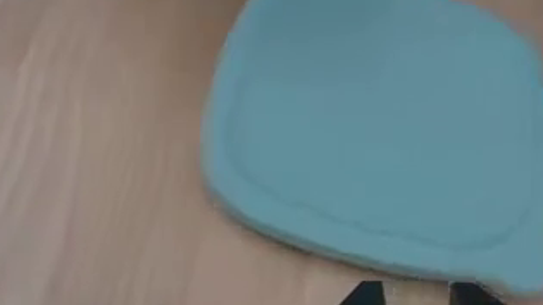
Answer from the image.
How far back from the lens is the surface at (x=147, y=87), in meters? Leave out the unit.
0.254

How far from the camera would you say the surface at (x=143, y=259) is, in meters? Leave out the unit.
0.215

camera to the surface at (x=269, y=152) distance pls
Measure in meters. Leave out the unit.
0.241

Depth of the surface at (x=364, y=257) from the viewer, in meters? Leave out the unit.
0.220

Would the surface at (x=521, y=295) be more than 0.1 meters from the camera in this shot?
Yes.

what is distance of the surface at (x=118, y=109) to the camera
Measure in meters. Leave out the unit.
0.247

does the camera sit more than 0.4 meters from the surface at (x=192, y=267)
No.

